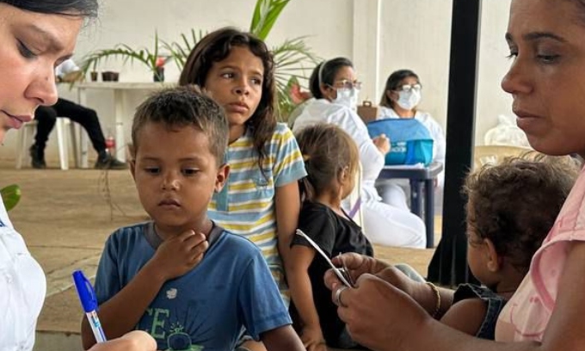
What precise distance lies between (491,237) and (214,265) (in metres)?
0.57

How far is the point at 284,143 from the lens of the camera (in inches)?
108

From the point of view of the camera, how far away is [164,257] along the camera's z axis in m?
1.75

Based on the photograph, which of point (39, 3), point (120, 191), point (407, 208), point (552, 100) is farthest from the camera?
point (120, 191)

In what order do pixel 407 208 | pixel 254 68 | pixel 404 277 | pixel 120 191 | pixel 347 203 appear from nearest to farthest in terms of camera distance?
pixel 404 277 → pixel 254 68 → pixel 347 203 → pixel 407 208 → pixel 120 191

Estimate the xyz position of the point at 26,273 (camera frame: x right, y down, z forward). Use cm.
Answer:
(-33, 12, 109)

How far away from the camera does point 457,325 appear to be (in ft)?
5.12

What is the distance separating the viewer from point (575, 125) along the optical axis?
1.20m

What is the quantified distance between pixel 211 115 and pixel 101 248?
2977mm

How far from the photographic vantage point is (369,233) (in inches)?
163

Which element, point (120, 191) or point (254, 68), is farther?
point (120, 191)

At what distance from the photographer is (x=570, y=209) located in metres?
1.04

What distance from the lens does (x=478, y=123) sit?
10.1 meters

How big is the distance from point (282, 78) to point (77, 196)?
1.99 meters

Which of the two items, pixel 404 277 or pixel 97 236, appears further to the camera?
pixel 97 236

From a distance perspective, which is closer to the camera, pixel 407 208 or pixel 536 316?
pixel 536 316

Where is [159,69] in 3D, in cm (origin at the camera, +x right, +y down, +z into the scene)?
(-131, -104, 877)

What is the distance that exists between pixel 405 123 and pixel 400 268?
308 cm

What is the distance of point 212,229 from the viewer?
191 cm

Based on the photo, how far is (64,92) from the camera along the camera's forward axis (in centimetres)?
975

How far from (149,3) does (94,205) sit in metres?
4.39

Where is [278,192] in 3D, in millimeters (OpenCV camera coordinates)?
(-44, 52, 2717)

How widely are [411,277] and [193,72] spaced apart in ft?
3.89
